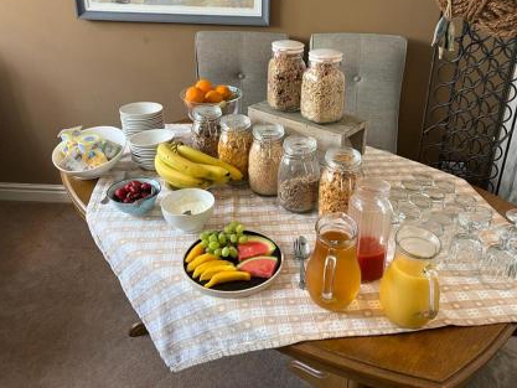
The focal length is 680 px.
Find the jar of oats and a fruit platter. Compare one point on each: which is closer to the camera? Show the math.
Jar of oats: pixel (299, 175), depth ≈ 176.8 cm
Fruit platter: pixel (232, 262), depth ≈ 158.9 cm
Compare the depths: 158.9 < 176.8
Closer to the camera: fruit platter
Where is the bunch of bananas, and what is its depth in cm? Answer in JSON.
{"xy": [192, 167], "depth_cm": 183.7}
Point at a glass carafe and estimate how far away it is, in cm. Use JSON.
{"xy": [372, 226], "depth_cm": 159.4}
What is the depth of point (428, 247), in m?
1.454
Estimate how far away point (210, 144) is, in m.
1.984
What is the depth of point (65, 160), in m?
1.989
